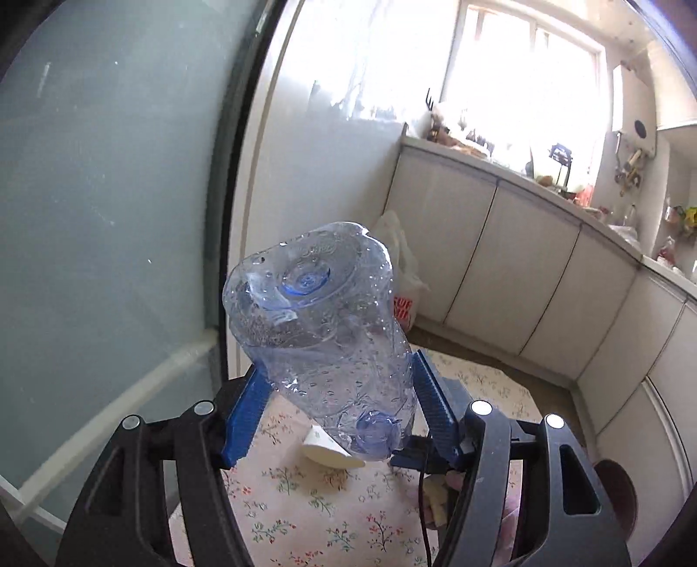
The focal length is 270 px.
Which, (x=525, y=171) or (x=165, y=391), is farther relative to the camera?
(x=525, y=171)

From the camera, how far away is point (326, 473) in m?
0.309

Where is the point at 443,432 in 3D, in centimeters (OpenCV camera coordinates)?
(3.3, 4.8, 7.6)

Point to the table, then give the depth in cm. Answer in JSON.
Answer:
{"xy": [305, 488], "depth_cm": 28.1}

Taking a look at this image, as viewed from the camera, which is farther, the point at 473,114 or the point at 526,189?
the point at 473,114

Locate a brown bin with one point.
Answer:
[617,493]

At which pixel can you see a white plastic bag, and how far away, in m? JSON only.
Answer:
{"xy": [403, 278], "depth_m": 0.926}

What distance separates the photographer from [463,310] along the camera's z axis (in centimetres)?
106.3

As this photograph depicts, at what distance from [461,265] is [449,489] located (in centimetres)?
93.1

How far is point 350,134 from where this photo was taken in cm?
56.9

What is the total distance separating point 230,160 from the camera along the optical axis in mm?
178

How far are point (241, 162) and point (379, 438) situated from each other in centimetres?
20.3

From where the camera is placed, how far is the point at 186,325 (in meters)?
0.213

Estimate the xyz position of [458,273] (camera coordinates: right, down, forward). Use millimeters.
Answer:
(467, -60, 1020)

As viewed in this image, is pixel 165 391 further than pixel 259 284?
Yes

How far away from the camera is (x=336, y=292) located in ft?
0.324

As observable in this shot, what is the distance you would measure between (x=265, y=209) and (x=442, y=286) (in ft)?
3.165

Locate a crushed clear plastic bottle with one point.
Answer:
(321,332)

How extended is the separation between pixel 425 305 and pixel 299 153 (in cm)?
87.3

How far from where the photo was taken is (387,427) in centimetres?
10.2

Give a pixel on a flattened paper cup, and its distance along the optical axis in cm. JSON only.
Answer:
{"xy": [323, 449], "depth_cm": 30.9}

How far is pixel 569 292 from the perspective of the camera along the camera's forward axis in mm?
826
